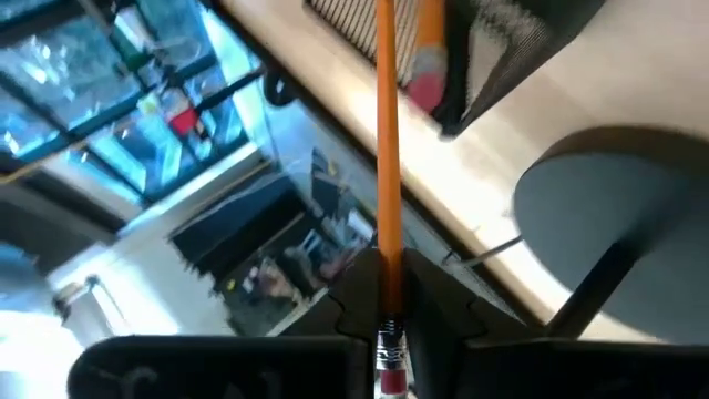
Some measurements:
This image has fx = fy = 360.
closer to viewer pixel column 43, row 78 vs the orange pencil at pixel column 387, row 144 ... the orange pencil at pixel column 387, row 144
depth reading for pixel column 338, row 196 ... 11.2 feet
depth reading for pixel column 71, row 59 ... 9.5 feet
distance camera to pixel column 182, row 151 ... 13.4 feet
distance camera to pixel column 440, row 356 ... 0.2 feet
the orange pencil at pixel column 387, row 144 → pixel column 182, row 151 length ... 14.7 feet
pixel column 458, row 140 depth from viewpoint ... 1.0 feet
